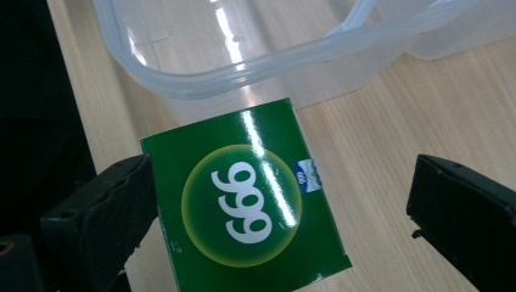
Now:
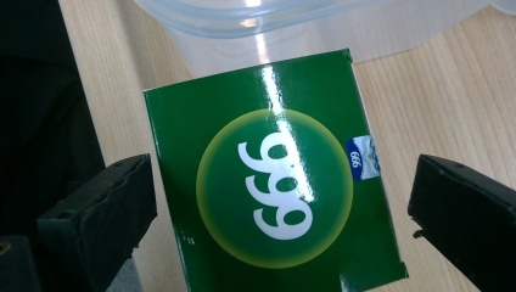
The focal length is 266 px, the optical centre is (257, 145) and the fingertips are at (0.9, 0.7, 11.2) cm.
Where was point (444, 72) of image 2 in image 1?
[386, 106]
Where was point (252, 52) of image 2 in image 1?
[224, 106]
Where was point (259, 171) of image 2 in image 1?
[228, 191]
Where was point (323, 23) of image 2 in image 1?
[282, 77]
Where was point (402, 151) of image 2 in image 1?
[359, 173]
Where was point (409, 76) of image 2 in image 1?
[357, 111]
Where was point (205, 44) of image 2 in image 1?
[187, 103]
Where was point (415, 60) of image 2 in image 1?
[361, 98]
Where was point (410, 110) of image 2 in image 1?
[362, 138]
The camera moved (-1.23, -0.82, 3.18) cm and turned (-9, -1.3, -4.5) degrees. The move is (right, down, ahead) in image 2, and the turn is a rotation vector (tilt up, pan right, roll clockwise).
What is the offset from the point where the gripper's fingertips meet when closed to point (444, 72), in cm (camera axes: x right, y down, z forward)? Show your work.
Same point in image 1: (386, 106)
Lens distortion: small
With the camera's turn undone = (386, 106) rotated by (9, 1.3, 4.5) degrees = (403, 72)
Disparity in x = 403 − 444 = -41 px
Pixels from centre = 403 − 257 = 146 px
Depth = (focal length × move right − pixels from centre × move ahead) / disparity = (266 × (-1.23) − 146 × 3.18) / (-41) = (-327.18 − 464.28) / (-41) = -791.46 / (-41) = 19.3 cm
Right of the camera ≈ 13.8 cm
Down from the camera ≈ -5.4 cm
Offset = (right, down, depth) − fingertips = (13.8, -5.4, 19.3) − (0.9, 0.7, 11.2) = (12.9, -6.1, 8.1) cm
Would the fingertips close on that exact spot? no
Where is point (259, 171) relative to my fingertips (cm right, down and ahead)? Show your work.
Same point in image 1: (228, 191)
Lens distortion: small
With the camera's turn undone = (228, 191) rotated by (9, 1.3, 4.5) degrees = (233, 147)
Disparity in x = 233 − 259 = -26 px
Pixels from centre = 233 − 257 = -24 px
Depth = (focal length × move right − pixels from centre × move ahead) / disparity = (266 × (-1.23) − (-24) × 3.18) / (-26) = (-327.18 − (-76.32)) / (-26) = -250.86 / (-26) = 9.6 cm
Right of the camera = (x − centre x) × depth / focal length = (259 − 257) × 9.6 / 266 = 0.1 cm
Down from the camera = (y − centre y) × depth / focal length = (171 − 145) × 9.6 / 266 = 0.9 cm
Offset = (right, down, depth) − fingertips = (0.1, 0.9, 9.6) − (0.9, 0.7, 11.2) = (-0.8, 0.2, -1.6) cm
Would the fingertips close on that exact spot? yes
